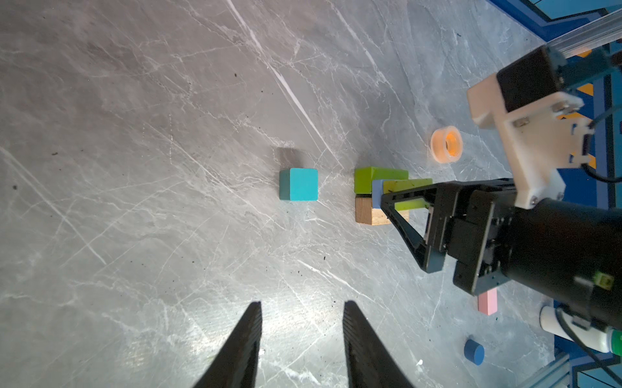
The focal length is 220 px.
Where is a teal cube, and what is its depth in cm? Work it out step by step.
Location: (296, 179)
Edge pixels: (298, 168), (298, 200)
Size in the image = 200 - 168 = 32 px
Physical size ≈ 2.9 cm
Depth = focal length · physical size / size in the image = 220 · 2.9 / 32 = 19.9 cm
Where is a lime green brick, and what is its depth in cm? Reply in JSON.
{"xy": [368, 174], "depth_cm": 25.1}
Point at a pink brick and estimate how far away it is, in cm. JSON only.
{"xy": [487, 303], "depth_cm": 37.1}
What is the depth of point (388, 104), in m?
0.300
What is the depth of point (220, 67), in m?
0.209
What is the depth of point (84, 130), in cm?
16.6
